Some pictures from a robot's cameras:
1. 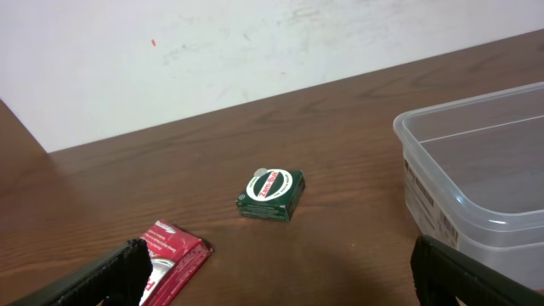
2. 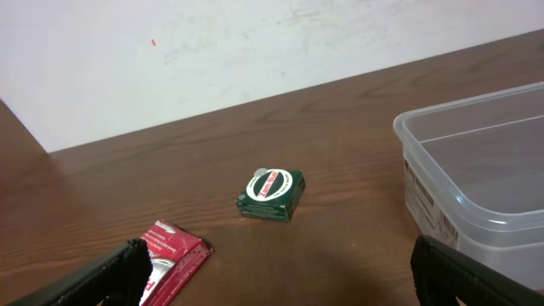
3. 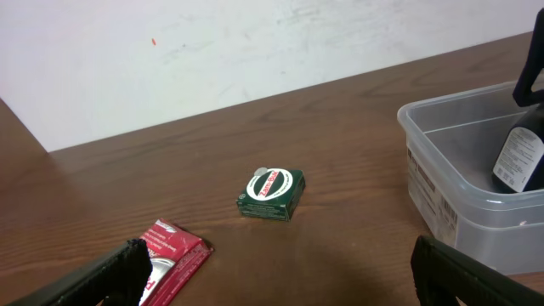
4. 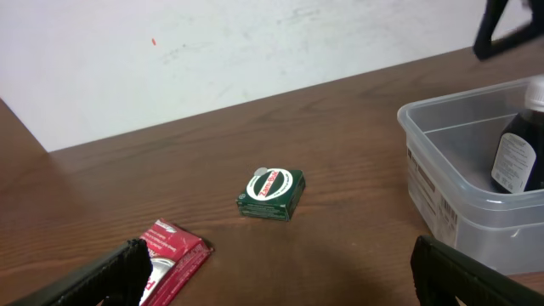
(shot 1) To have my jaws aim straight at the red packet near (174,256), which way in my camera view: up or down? Down, in the camera frame.
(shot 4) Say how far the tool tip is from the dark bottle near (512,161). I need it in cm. I estimate 25.6 centimeters.
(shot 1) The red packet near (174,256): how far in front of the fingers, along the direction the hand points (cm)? Roughly 12.4 centimeters.
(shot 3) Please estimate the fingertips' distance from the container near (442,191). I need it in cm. The container near (442,191) is 15.7 centimeters away.
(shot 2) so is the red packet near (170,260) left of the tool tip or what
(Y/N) Y
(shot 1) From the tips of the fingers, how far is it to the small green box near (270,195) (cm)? About 21.9 centimeters.
